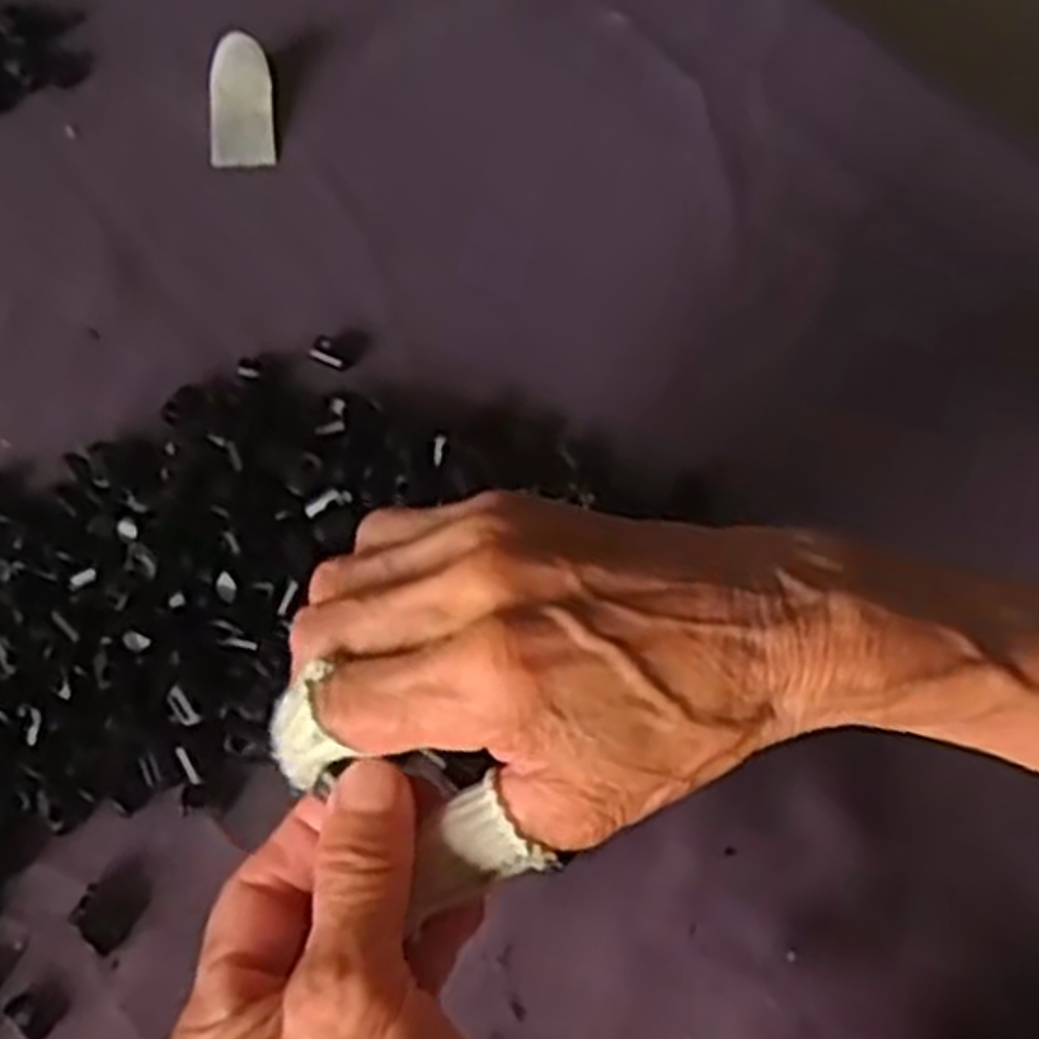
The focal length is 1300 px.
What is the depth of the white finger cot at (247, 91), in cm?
55.2
